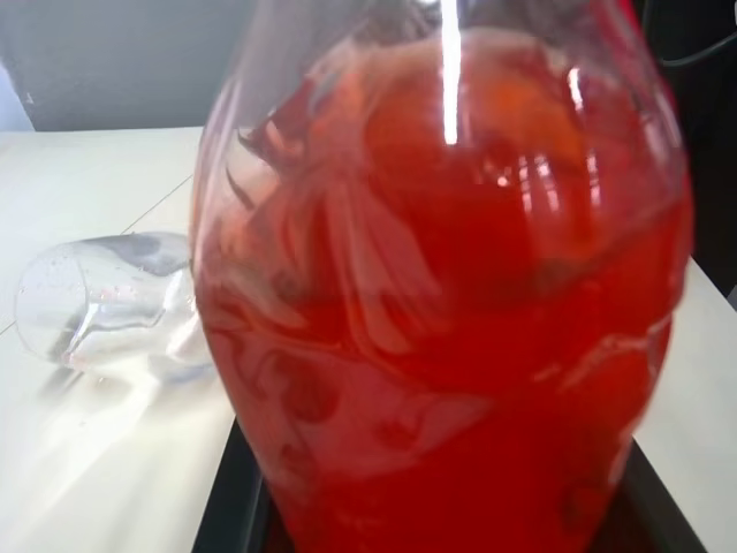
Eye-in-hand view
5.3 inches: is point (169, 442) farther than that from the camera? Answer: Yes.
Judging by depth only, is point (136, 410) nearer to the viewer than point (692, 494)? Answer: No.
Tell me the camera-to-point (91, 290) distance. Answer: Approx. 8 inches.
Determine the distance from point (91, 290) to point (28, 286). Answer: Approx. 1 inch.
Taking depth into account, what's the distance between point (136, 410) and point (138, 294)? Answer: Approx. 2 inches.
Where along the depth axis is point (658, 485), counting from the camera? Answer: Approx. 3 inches.
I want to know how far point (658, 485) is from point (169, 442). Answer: Approx. 7 inches.
